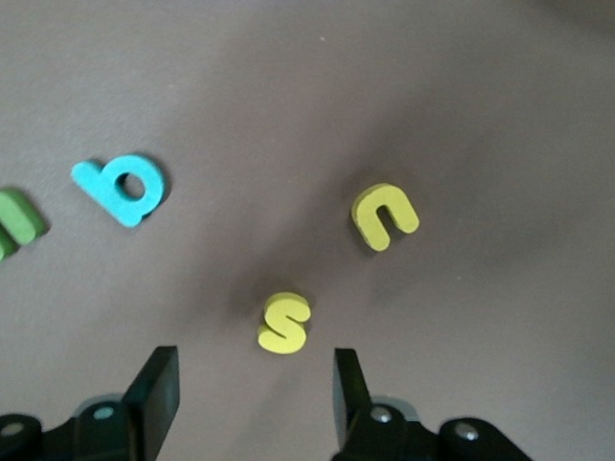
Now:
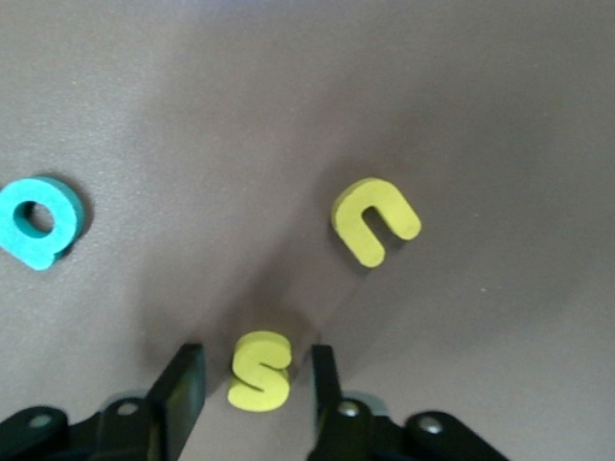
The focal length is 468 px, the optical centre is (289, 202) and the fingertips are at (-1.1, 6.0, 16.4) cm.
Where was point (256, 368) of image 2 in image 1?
[282, 320]
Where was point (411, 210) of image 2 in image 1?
[413, 211]
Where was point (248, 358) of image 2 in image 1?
[277, 311]
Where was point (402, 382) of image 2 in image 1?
[391, 345]
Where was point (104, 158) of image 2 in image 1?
[181, 141]
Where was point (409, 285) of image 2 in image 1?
[404, 268]
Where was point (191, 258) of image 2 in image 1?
[241, 229]
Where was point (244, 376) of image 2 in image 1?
[272, 324]
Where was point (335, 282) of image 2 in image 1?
[348, 260]
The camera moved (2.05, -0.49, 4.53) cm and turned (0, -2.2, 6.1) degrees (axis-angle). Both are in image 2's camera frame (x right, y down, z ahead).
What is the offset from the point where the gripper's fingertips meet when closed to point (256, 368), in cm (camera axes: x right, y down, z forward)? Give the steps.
Match in image 1: (282, 320)
Lens distortion: small
Without the rotation = (282, 320) rotated by (0, 2.2, -6.1) degrees = (313, 319)
Parallax in x = 313 - 256 = 57 px
Pixels from centre = 313 - 289 = 24 px
Depth = (focal length * move right - pixels from centre * move ahead) / parallax = (468 * 2.05 - 24 * 4.53) / 57 = (959.4 - 108.72) / 57 = 850.68 / 57 = 14.9 cm
Right of the camera = (x - centre x) * depth / focal length = (256 - 289) * 14.9 / 468 = -1.1 cm
Down from the camera = (y - centre y) * depth / focal length = (368 - 202) * 14.9 / 468 = 5.3 cm
From the fingertips = (right, down, depth) - fingertips = (-1.1, 5.3, 14.9) - (-1.1, 6.0, 16.4) = (0.0, -0.7, -1.5) cm
Between the fingers? yes
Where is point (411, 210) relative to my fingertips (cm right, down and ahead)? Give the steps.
Match in image 1: (413, 211)
Lens distortion: small
Without the rotation = (413, 211) rotated by (0, 2.2, -6.1) degrees = (433, 197)
Parallax in x = 433 - 411 = 22 px
Pixels from centre = 433 - 289 = 144 px
Depth = (focal length * move right - pixels from centre * move ahead) / parallax = (468 * 2.05 - 144 * 4.53) / 22 = (959.4 - 652.32) / 22 = 307.08 / 22 = 14.0 cm
Right of the camera = (x - centre x) * depth / focal length = (411 - 289) * 14.0 / 468 = 3.6 cm
Down from the camera = (y - centre y) * depth / focal length = (210 - 202) * 14.0 / 468 = 0.2 cm
From the fingertips = (right, down, depth) - fingertips = (3.6, 0.2, 14.0) - (-1.1, 6.0, 16.4) = (4.7, -5.8, -2.4) cm
Between the fingers? no
